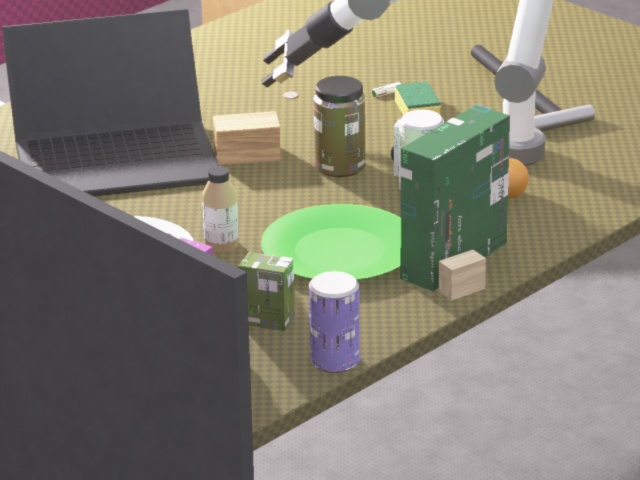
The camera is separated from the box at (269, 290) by 312 centimeters.
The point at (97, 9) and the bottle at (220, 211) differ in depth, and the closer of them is the bottle at (220, 211).
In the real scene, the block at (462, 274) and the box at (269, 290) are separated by 28 centimeters, point to point.
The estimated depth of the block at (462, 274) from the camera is 320 centimeters.
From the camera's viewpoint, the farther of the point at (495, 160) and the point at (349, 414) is the point at (349, 414).
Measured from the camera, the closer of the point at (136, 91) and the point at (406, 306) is the point at (406, 306).
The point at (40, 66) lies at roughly 367 centimeters from the camera.
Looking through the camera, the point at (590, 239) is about 336 centimeters away.
